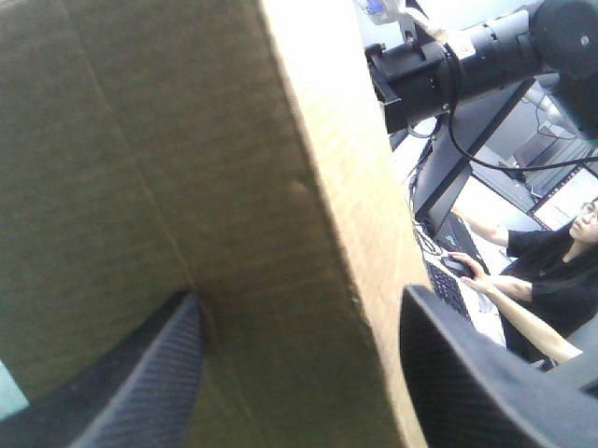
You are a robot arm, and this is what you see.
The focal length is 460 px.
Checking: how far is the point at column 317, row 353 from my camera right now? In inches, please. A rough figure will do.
5 in
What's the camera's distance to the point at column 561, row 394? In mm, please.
71 mm
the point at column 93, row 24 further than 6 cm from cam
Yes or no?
Yes
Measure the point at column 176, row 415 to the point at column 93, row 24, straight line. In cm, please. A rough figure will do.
8 cm
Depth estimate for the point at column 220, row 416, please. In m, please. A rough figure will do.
0.12 m
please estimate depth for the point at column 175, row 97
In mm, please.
98 mm
